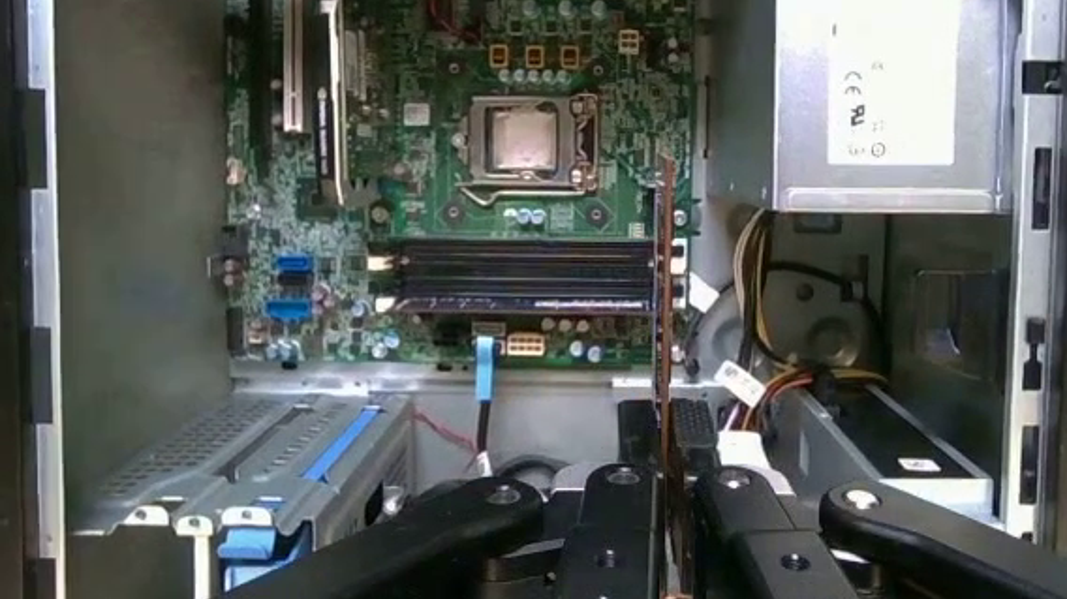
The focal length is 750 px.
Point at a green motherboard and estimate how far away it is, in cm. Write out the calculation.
Position in the image: (502, 47)
Opposite edges: (227, 113), (691, 128)
Apparent span = sqrt((691 - 227)**2 + (128 - 113)**2) = 464 px
Physical span ~ 24.3 cm
Depth = focal length * physical span / apparent span = 750 * 24.3 / 464 = 39.3 cm
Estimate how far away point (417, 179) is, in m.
0.39
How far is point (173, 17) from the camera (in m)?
0.34
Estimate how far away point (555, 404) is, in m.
0.41
